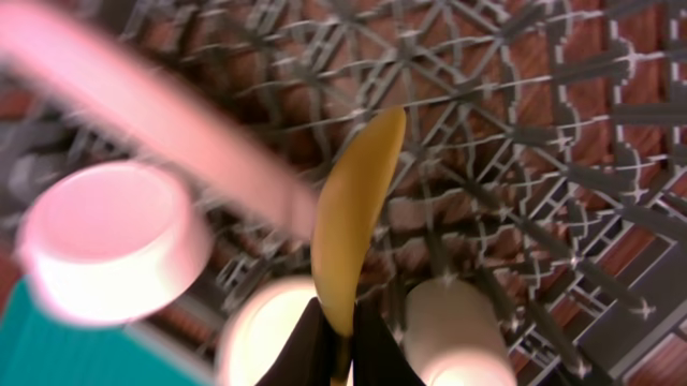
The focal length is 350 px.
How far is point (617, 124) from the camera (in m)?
0.262
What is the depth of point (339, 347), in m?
0.080
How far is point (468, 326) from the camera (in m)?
0.224
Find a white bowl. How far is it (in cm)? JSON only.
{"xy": [115, 240], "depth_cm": 21.6}
